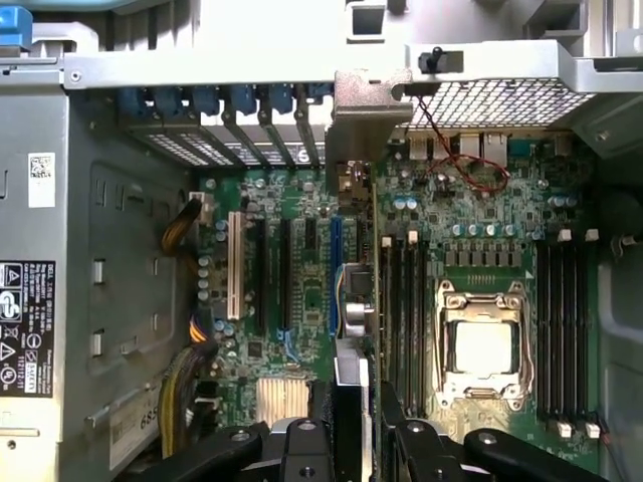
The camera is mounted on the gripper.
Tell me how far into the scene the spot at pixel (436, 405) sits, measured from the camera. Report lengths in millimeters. The camera is 316 mm from the spot at pixel (436, 405).
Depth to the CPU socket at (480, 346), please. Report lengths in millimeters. Depth: 309 mm.
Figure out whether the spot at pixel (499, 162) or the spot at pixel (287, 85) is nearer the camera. Pretty sure it's the spot at pixel (287, 85).
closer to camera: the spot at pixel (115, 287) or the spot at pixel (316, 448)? The spot at pixel (316, 448), it seems.
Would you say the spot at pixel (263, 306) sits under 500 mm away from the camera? yep
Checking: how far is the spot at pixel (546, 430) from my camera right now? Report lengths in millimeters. Around 308 mm.
